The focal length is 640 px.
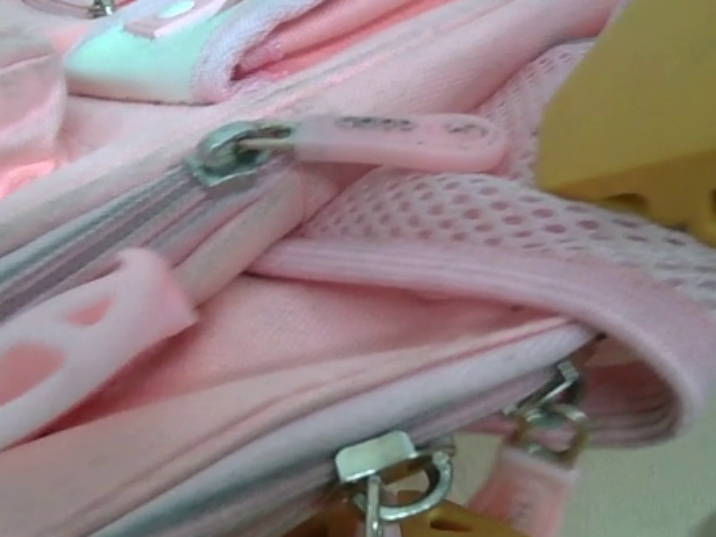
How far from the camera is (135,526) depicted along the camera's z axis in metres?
0.061

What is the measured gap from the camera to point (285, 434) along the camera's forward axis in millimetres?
66

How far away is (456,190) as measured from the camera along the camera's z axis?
0.278 feet

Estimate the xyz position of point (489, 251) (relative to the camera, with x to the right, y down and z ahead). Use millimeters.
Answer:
(16, -2, 77)

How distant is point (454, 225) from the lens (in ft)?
0.269

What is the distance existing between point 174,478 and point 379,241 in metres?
0.040

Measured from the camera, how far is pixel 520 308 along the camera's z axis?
0.072 meters

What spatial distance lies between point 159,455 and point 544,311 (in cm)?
4.3

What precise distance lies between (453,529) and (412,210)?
0.135ft

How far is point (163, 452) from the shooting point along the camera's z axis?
0.210 ft

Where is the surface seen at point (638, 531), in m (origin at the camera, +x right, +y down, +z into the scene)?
(0.097, 0.091, 0.216)

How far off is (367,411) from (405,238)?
27 mm

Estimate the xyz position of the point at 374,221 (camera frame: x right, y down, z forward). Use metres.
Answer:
(0.002, -0.006, 0.089)

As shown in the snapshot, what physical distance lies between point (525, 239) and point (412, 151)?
2.1 centimetres

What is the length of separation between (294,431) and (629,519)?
19.7 centimetres

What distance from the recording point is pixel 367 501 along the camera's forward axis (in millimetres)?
67

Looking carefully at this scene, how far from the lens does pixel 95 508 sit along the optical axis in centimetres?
6.1

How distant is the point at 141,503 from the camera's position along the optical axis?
6.2 centimetres
